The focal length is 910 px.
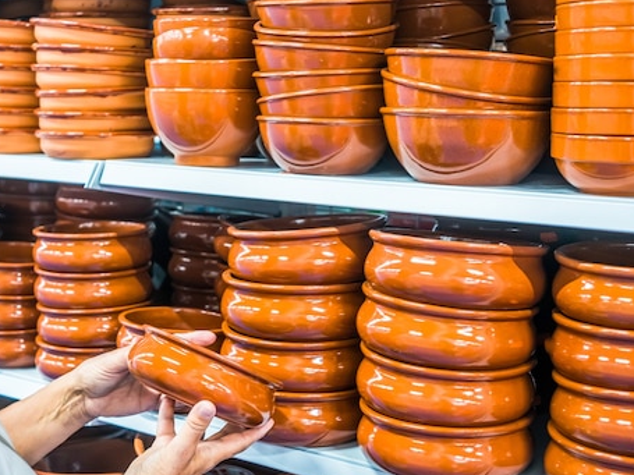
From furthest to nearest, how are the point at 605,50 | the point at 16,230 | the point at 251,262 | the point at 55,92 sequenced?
the point at 16,230 > the point at 55,92 > the point at 251,262 > the point at 605,50

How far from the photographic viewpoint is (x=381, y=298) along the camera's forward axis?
1.14 metres

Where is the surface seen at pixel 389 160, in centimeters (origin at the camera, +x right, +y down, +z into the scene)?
(11, -12, 144)

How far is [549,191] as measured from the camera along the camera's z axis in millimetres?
1092

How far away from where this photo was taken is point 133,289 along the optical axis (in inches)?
62.1

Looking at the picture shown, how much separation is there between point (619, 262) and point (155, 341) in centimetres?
61

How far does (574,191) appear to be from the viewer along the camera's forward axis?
1.10 metres

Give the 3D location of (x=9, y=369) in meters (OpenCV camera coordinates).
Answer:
(-0.58, 0.25, 1.68)

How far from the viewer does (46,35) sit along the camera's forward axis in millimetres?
1530

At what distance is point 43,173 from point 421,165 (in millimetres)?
730

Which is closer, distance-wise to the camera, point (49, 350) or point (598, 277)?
point (598, 277)

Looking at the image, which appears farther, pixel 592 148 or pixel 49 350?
pixel 49 350

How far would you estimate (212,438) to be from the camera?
1238 millimetres

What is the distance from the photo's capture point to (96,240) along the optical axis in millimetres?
1539

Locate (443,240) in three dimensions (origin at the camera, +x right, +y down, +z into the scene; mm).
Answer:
(152, 3, 1097)

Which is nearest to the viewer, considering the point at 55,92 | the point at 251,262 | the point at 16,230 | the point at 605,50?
the point at 605,50

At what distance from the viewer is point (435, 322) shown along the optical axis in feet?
3.65

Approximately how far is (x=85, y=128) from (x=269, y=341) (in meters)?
0.55

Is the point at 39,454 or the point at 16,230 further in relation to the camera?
the point at 16,230

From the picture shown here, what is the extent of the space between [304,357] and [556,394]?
0.33 metres

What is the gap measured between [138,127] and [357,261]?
548 millimetres

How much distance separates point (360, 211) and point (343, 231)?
654 millimetres

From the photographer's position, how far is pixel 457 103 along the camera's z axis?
108cm
